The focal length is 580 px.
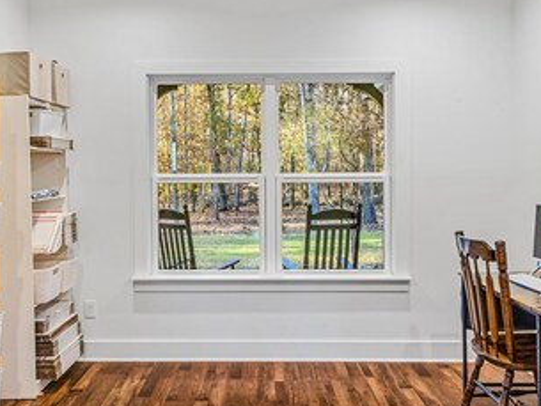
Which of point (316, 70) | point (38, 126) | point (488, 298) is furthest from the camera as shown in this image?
point (316, 70)

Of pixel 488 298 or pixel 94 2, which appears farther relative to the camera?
pixel 94 2

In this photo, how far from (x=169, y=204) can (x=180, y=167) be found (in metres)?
0.29

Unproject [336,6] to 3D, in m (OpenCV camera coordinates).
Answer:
(0.47, -1.43, 4.20)

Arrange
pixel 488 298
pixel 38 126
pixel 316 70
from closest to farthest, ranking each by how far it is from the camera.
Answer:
pixel 488 298 → pixel 38 126 → pixel 316 70

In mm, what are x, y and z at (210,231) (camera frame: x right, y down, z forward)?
(-464, 212, 4423)

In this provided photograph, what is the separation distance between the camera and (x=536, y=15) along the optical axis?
3.92m

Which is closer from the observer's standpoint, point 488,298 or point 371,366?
point 488,298

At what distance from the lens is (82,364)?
420 centimetres

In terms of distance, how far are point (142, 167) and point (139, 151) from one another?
0.39 ft

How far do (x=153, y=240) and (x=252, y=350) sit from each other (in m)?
1.09

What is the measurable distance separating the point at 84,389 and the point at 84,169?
1531 millimetres

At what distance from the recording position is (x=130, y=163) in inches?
166

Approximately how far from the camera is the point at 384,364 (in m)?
4.24

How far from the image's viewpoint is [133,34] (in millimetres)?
4183

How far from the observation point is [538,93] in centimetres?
392

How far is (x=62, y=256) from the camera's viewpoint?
13.0 ft

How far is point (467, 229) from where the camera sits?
4.29 metres

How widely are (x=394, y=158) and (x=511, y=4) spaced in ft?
4.59

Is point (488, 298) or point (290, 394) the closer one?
point (488, 298)

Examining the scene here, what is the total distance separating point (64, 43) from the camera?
4.18 metres

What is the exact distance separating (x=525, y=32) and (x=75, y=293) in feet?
12.1

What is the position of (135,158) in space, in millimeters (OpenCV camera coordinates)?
(-991, -327, 4218)
